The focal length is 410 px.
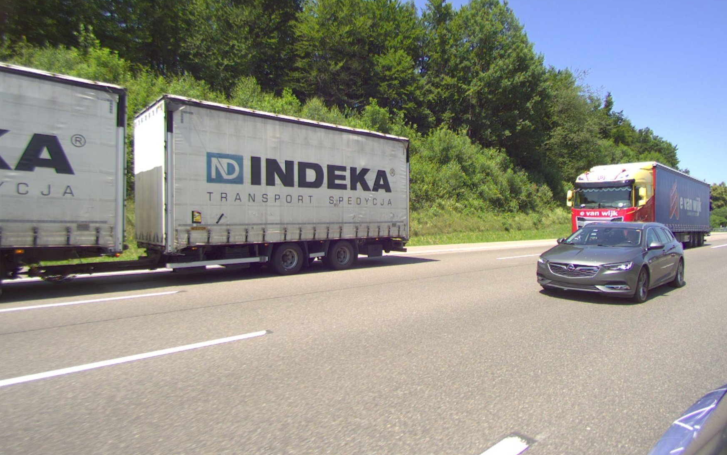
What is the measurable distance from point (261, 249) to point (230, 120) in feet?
10.3

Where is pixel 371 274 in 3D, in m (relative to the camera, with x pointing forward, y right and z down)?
(10.99, 0.21, 1.18)

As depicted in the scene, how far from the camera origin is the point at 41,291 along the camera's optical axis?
26.1 feet

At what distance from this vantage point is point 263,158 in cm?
1021

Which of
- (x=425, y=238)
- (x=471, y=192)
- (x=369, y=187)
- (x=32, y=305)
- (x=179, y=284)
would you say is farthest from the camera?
(x=471, y=192)

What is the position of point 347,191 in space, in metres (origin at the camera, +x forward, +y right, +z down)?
(12.00, -0.46, -1.00)

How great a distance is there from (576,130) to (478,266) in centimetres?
6134

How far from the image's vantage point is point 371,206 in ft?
41.6

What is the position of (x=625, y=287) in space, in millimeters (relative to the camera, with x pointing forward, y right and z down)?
(7579, 4709, 1042)

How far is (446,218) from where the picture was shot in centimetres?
3181

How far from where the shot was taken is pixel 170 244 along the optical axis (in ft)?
32.2

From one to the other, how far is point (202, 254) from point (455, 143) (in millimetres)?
32177

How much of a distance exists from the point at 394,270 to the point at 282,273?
10.4ft

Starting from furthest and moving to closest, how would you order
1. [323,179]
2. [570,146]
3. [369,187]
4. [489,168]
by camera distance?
[570,146], [489,168], [369,187], [323,179]

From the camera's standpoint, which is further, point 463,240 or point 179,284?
point 463,240

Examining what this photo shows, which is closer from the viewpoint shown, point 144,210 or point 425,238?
point 144,210

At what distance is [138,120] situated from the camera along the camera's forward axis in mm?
8350

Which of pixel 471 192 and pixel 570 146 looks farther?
pixel 570 146

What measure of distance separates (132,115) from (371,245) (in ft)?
24.9

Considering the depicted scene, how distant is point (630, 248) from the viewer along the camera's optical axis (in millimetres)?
7963

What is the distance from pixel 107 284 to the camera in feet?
29.1

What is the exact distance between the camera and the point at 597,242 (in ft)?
32.8

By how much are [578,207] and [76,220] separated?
18.2 meters
